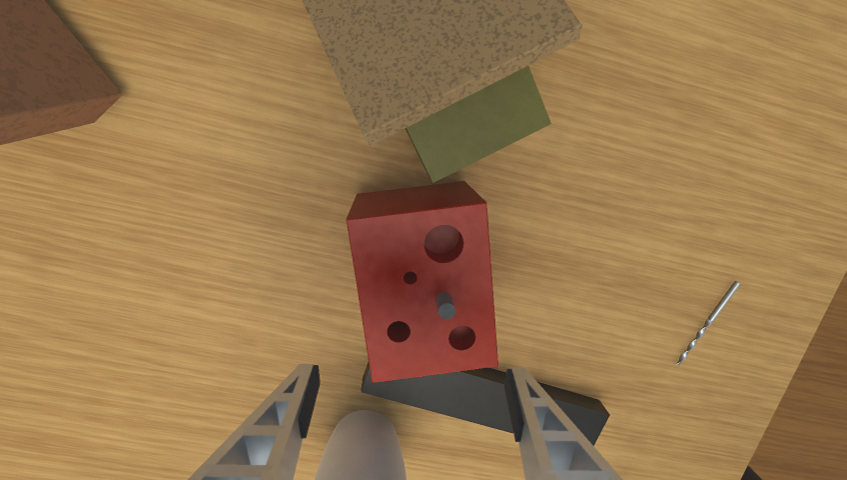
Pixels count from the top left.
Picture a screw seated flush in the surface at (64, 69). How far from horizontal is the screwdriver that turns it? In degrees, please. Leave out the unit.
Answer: 18
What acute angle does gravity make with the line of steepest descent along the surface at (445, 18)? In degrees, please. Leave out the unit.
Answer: 55
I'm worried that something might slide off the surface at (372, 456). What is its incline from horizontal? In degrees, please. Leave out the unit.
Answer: 87
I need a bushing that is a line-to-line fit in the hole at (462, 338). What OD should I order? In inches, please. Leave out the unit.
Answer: 0.5
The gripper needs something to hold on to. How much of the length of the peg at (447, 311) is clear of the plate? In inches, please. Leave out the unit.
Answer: 0.5
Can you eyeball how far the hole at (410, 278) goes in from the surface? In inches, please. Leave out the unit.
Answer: 0.3
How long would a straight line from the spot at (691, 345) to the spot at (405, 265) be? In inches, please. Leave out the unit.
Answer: 7.7
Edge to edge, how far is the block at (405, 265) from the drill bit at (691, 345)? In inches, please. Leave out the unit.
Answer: 5.0
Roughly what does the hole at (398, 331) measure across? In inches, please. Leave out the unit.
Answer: 0.4
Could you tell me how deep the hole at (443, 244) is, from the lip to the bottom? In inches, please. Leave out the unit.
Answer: 0.5
